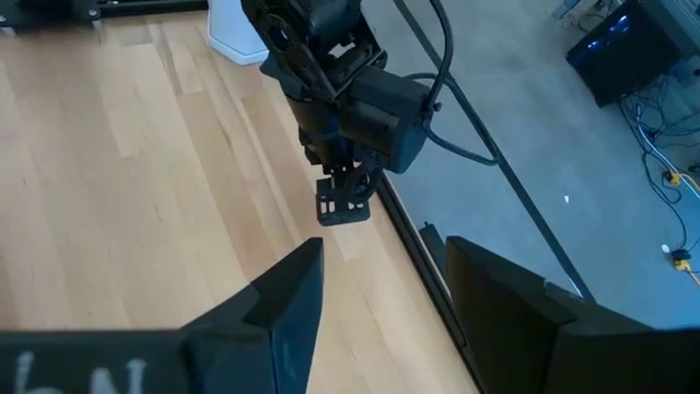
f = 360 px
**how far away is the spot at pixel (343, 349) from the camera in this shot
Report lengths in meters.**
0.483 m

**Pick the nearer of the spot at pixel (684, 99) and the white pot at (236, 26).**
the white pot at (236, 26)

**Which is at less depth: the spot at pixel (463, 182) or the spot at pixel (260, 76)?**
the spot at pixel (260, 76)

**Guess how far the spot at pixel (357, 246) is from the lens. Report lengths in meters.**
0.549 m

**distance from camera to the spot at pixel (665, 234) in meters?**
2.164 m

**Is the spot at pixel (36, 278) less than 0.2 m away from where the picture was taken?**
no

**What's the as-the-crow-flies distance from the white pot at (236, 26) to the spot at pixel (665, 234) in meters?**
2.734 m

